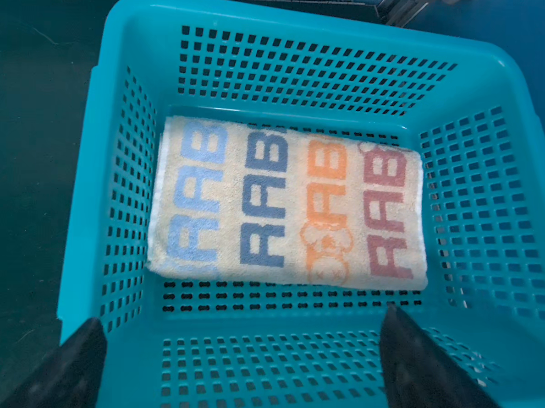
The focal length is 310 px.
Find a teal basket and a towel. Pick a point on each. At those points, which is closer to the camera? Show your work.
Teal basket: at (243, 366), depth ≈ 21.0 cm
Towel: at (277, 205), depth ≈ 28.1 cm
Compare the depths: 21.0 < 28.1
Closer to the camera: teal basket
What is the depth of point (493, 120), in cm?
26.4
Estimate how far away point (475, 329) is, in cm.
26.2
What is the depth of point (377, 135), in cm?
34.1
